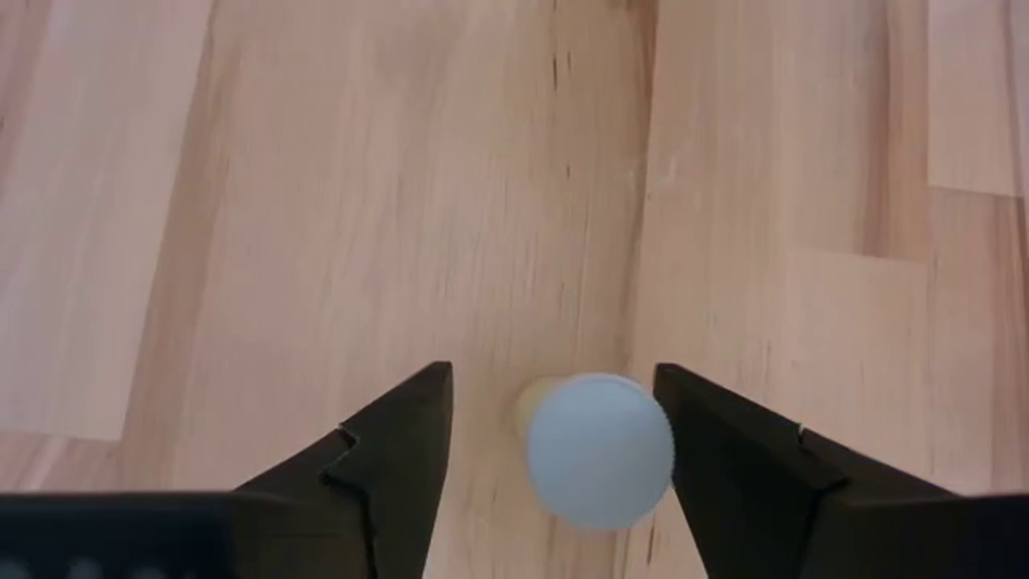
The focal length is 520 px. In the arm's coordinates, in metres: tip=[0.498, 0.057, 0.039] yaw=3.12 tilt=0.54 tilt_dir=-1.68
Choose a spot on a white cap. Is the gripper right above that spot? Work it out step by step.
White cap: pixel (598, 441)
Where the gripper would land: (560, 381)
Error right in the picture ~ 0.003 m
Error up in the picture ~ -0.010 m
Picture right, in the arm's axes = (cos(yaw), sin(yaw)) = (cos(3.12), sin(3.12)) = (-1.000, 0.022)
Picture up, in the arm's axes = (-sin(yaw), cos(yaw)) = (-0.022, -1.000)
Move = error right * picture right + error up * picture up = 0.003 * (-1.000, 0.022) + (-0.010) * (-0.022, -1.000) = (-0.003, 0.010) m
Target = tip + move = (0.498, 0.057) + (-0.003, 0.010) = (0.495, 0.067) m
Length of the move = sqrt((-0.003)**2 + 0.010**2) = 0.010 m
Lined up (within 0.02 m)? 0.010 < 0.02, so yes
